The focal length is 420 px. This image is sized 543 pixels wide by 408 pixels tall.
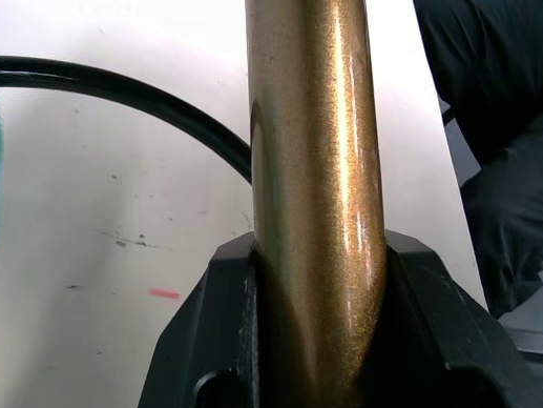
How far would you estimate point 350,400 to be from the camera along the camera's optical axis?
0.063 meters

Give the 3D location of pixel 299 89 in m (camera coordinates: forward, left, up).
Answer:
(0.072, -0.005, 0.020)

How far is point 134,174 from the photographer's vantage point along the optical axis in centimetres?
20.2

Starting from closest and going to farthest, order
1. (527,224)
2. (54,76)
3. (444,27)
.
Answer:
(54,76) → (527,224) → (444,27)

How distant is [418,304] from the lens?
0.198 ft

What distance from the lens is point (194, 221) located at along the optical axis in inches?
7.40

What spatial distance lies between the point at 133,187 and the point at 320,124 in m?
0.146

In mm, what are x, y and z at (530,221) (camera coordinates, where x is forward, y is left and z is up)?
(502, -318, -21)

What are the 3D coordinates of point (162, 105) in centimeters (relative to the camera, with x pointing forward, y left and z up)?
(11.1, 2.9, 2.6)

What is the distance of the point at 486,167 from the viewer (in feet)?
1.878

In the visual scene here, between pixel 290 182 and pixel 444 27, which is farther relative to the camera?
pixel 444 27

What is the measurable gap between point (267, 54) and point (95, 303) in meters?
0.125

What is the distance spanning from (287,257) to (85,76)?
0.082 m

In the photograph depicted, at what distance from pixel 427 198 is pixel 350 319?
0.533ft

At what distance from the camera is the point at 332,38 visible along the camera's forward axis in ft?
0.242

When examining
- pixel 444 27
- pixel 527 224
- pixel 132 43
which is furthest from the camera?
pixel 444 27

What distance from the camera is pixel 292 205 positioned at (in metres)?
0.070

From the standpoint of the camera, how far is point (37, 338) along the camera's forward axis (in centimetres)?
14.8

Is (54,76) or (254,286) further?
(54,76)

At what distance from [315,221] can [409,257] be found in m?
0.017

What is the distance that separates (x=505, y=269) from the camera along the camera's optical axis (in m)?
0.509

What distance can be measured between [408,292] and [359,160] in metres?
0.023

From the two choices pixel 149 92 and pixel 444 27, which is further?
pixel 444 27
